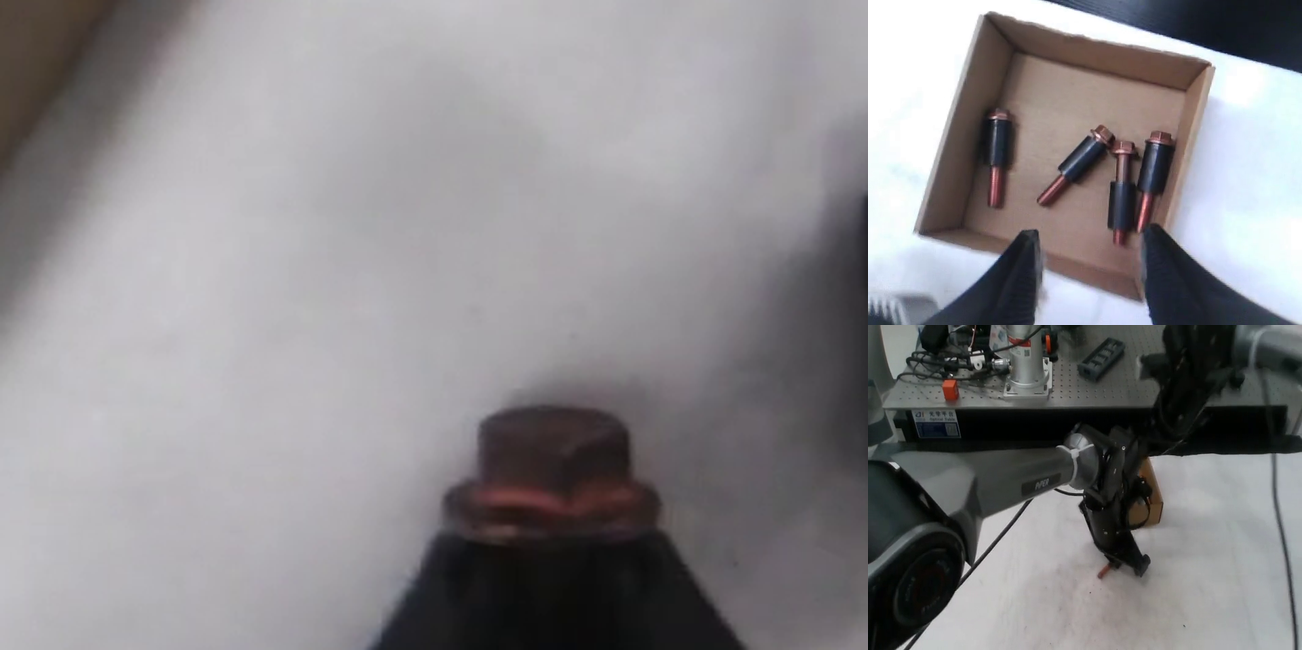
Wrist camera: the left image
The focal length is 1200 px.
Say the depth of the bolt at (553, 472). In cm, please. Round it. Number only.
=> 11
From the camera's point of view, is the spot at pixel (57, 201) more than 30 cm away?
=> no
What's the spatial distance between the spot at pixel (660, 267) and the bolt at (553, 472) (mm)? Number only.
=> 35
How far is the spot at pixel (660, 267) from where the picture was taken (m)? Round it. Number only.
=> 0.13
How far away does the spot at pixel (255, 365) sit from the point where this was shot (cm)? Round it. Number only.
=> 14
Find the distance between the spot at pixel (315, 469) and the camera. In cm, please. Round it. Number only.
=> 14
